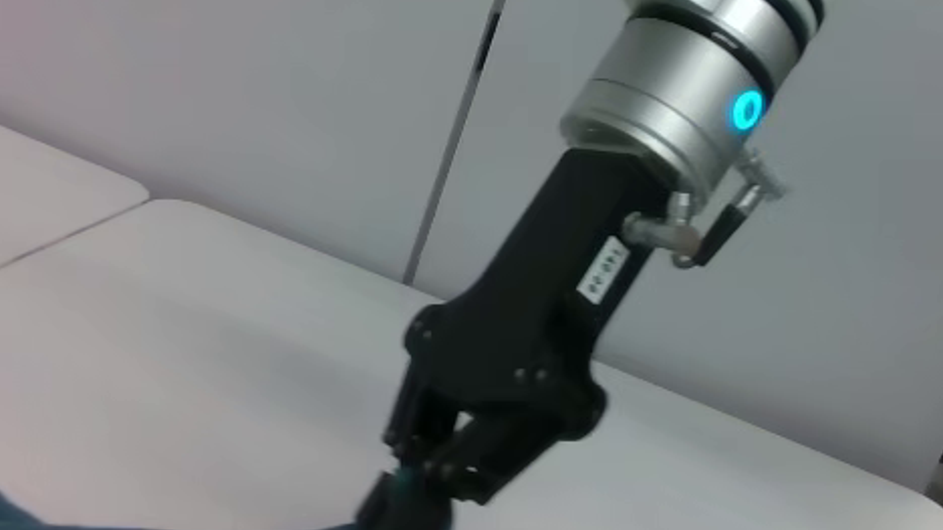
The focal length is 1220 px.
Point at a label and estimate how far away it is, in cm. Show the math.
Location: (593, 287)
Opposite edges: (587, 297), (621, 242)
Span in the image = √((621 - 587)² + (297 - 242)²) = 65 px
Physical span ≈ 2.3 cm
Depth = focal length · physical span / span in the image = 1220 · 2.3 / 65 = 43.2 cm
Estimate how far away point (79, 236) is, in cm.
77.3
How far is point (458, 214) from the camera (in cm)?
86.0
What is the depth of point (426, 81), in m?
0.84
